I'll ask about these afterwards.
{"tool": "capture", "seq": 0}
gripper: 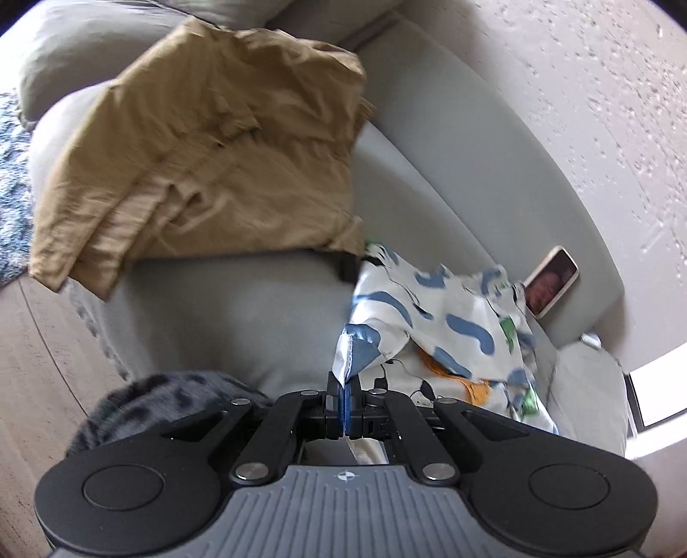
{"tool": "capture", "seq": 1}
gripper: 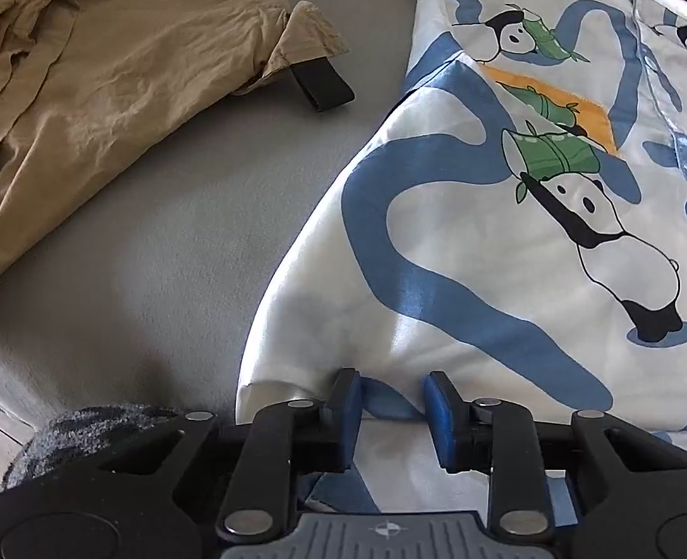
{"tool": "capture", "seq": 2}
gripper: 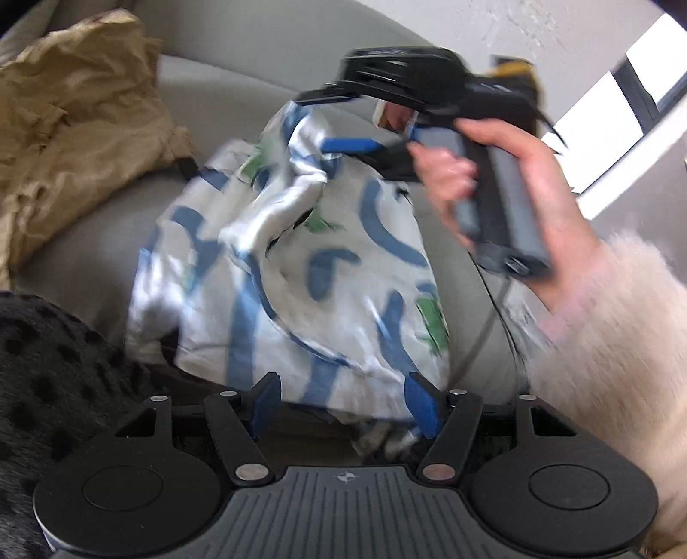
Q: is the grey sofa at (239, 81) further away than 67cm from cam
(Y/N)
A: N
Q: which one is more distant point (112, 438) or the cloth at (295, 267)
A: The cloth at (295, 267) is further away.
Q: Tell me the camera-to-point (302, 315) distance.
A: 24.0cm from the camera.
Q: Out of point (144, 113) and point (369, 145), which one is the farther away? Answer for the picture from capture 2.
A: I'd go with point (144, 113).
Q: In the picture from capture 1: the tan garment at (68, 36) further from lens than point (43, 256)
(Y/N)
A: Y
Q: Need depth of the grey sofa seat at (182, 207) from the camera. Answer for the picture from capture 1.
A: 17.8cm, roughly.
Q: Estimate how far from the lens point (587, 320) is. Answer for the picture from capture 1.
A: Roughly 17.4cm.
